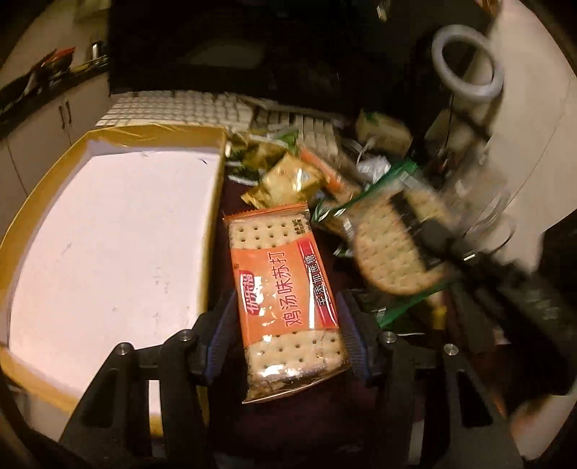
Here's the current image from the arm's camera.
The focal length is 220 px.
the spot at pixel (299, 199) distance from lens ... 8.5in
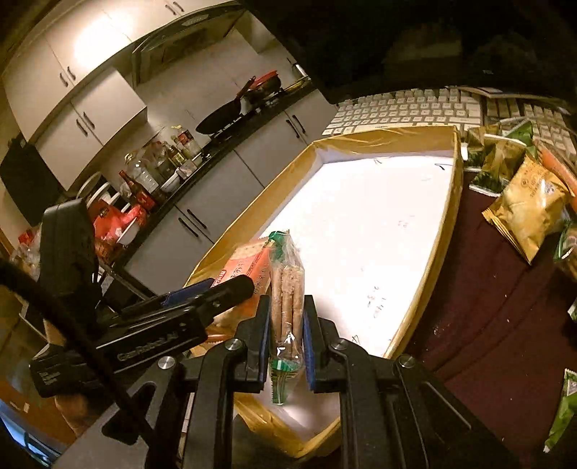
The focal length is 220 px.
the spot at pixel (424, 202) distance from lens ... 7.0in
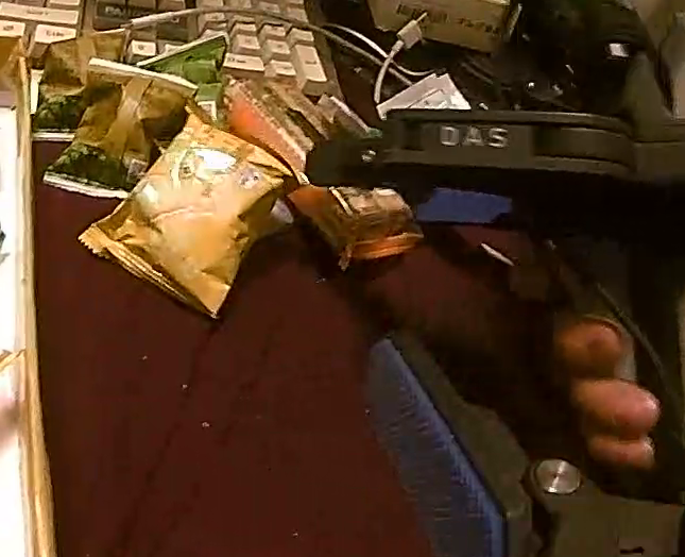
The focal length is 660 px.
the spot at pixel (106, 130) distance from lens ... 10.5in
